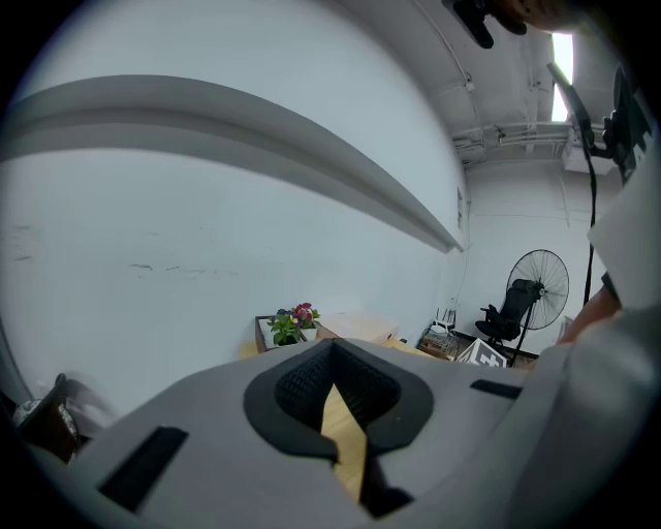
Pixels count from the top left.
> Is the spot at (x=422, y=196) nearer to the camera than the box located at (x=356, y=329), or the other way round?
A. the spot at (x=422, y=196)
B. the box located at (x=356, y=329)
B
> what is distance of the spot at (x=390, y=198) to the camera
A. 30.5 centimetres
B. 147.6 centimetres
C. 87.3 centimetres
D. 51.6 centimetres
C
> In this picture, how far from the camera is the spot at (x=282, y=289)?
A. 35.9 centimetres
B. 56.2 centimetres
B
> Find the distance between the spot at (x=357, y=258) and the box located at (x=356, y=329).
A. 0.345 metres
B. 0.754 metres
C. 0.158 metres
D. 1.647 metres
A
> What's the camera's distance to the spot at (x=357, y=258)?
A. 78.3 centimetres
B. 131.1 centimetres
A
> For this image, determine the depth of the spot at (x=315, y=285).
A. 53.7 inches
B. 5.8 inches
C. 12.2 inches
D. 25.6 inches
D
